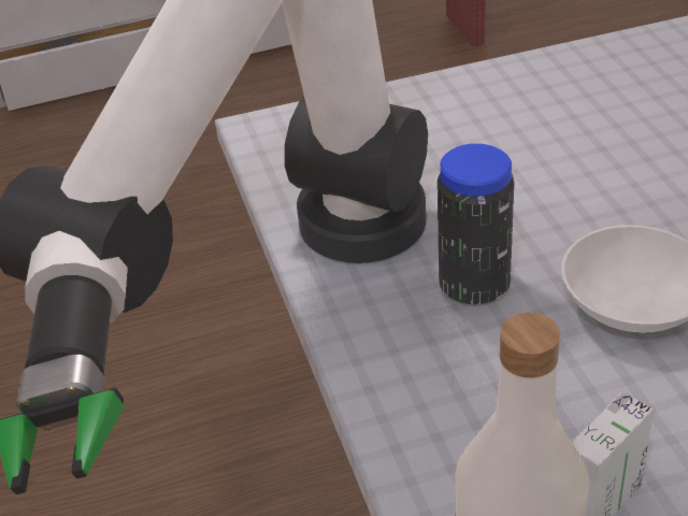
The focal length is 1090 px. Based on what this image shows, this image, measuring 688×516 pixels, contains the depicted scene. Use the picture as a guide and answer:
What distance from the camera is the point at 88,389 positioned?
2.486 feet

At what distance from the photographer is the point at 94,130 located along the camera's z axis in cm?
85.7

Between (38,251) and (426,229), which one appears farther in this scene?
(426,229)

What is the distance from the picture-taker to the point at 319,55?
912 millimetres

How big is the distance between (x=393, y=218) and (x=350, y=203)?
45 millimetres

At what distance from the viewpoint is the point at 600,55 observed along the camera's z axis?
1.33 meters

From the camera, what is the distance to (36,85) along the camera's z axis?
244.2cm

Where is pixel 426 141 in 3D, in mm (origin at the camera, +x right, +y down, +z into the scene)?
(80, -114, 1059)

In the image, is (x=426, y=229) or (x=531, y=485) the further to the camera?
(x=426, y=229)

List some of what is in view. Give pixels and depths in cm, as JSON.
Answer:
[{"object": "bowl", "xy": [638, 277], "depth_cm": 101.0}, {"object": "jar", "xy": [475, 223], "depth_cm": 93.4}, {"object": "box", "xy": [615, 454], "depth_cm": 75.8}]

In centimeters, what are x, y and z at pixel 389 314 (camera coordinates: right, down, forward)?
(4.2, 5.2, 100.2)

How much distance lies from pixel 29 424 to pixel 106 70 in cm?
182.9

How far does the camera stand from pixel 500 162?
3.055 ft

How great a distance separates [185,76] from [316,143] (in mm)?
210

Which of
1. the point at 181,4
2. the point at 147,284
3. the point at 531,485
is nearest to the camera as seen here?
the point at 531,485

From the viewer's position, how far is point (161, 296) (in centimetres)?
195.9

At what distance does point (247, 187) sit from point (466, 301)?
0.30m

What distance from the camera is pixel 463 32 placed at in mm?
2591
